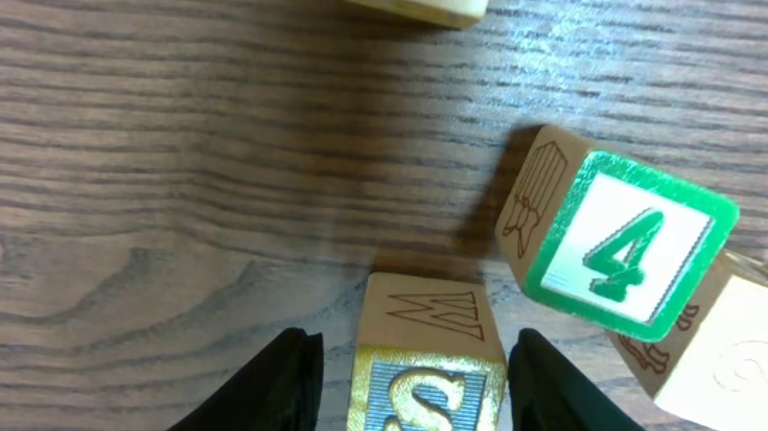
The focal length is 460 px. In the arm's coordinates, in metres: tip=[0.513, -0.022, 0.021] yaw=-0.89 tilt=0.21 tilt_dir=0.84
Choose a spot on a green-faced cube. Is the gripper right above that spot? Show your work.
Green-faced cube: at (613, 232)
Spot straight below the gripper: (397, 354)
Error right in the picture ≈ 0.038 m
Error up in the picture ≈ 0.030 m
Picture right, in the arm's axes = (cos(yaw), sin(yaw)) = (cos(-0.89), sin(-0.89)) = (0.629, -0.777)
Picture up, in the arm's axes = (-sin(yaw), cos(yaw)) = (0.777, 0.629)
Move = error right × picture right + error up × picture up = 0.038 × (0.629, -0.777) + 0.030 × (0.777, 0.629) = (0.047, -0.011) m
New position = tip + move = (0.513, -0.022) + (0.047, -0.011) = (0.560, -0.033) m
Distance to move = √(0.047² + (-0.011)²) = 0.048 m
Lined up (within 0.02 m)? 0.048 ≥ 0.02, so no
